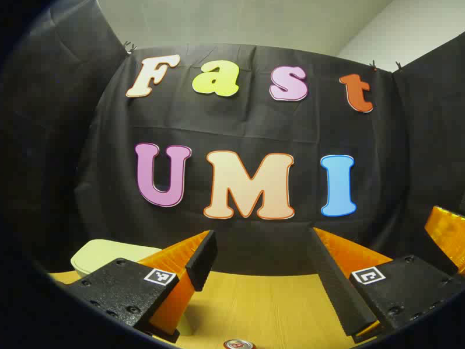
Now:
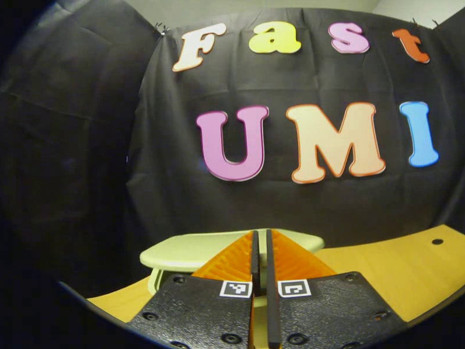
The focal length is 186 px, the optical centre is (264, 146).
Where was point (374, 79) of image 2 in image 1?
[301, 130]
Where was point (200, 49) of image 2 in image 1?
[152, 78]
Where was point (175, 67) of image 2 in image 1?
[128, 93]
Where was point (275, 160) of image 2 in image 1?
[194, 195]
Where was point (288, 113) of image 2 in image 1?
[208, 156]
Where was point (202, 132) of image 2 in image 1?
[138, 159]
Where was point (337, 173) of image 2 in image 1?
[245, 214]
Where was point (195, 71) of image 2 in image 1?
[142, 100]
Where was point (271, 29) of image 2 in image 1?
[216, 68]
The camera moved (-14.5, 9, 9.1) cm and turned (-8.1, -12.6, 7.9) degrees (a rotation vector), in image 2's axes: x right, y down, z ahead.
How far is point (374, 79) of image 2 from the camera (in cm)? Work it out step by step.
Match in image 1: (301, 130)
Lens distortion: too large to triangulate
Depth by eye ≈ 61.2 cm
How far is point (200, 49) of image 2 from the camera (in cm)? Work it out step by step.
Match in image 1: (152, 78)
Lens distortion: too large to triangulate
Depth by eye ≈ 75.8 cm
